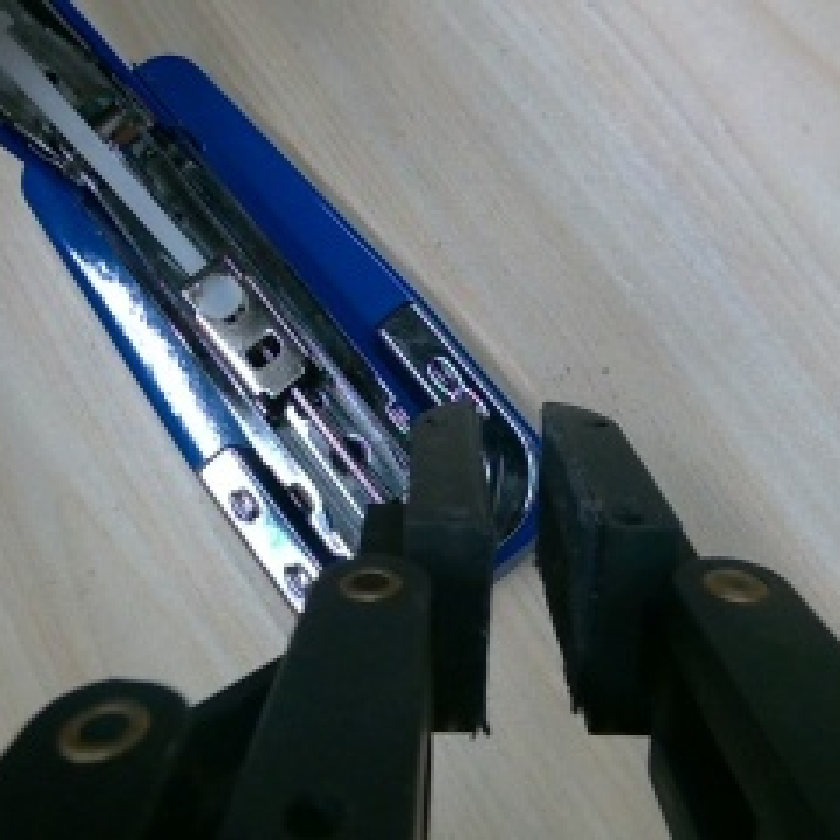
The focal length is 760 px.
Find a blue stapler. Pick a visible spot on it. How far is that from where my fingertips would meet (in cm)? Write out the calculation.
Where the fingertips would meet: pixel (503, 463), depth ≈ 11.2 cm
Blue stapler: pixel (292, 355), depth ≈ 14.7 cm
Forward = object depth - fingertip depth = 14.7 - 11.2 = 3.5 cm
Right of the fingertips ≈ -3.8 cm
Down from the fingertips ≈ -1.9 cm
Straight-line distance = √(forward² + right² + down²) = √(3.5² + (-3.8)² + (-1.9)²) = 5.5 cm
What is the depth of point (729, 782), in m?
0.060
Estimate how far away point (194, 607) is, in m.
0.159
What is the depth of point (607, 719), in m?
0.078
